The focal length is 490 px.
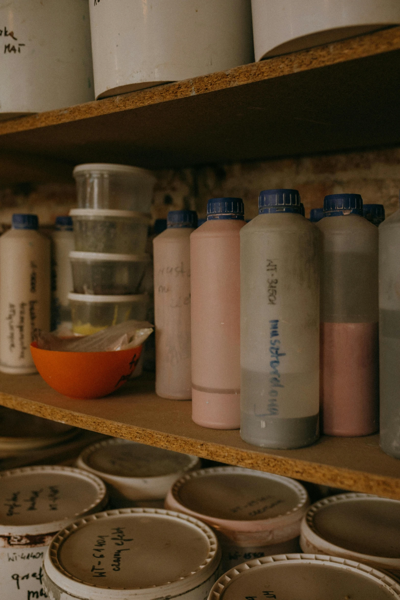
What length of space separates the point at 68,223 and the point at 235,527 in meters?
0.83

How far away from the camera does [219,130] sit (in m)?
0.96

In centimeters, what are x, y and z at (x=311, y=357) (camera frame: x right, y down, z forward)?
(16, 8, 69)

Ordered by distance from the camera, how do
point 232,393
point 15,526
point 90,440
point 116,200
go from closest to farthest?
1. point 232,393
2. point 15,526
3. point 116,200
4. point 90,440

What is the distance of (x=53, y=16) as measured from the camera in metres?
0.98

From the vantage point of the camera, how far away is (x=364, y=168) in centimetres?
109

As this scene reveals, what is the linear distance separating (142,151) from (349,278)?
2.15 feet

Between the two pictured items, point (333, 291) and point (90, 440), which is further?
point (90, 440)

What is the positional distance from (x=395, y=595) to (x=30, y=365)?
89 centimetres

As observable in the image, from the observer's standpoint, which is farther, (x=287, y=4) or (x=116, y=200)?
(x=116, y=200)

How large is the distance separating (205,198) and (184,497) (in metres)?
0.75

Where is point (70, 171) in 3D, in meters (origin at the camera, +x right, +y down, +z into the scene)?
(-0.37, -0.37, 1.40)

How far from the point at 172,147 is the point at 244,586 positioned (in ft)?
2.92

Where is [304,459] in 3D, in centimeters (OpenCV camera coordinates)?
(14, 21, 64)

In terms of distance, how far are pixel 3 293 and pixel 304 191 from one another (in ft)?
2.53

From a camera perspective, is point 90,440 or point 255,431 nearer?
point 255,431

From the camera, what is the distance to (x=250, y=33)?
2.65 ft

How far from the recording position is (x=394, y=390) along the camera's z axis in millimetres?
627

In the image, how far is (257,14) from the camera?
27.2 inches

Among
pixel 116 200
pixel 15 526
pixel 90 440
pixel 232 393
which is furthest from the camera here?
pixel 90 440

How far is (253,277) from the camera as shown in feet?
2.25

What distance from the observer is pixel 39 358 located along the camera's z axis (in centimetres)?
98

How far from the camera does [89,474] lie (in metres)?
1.19
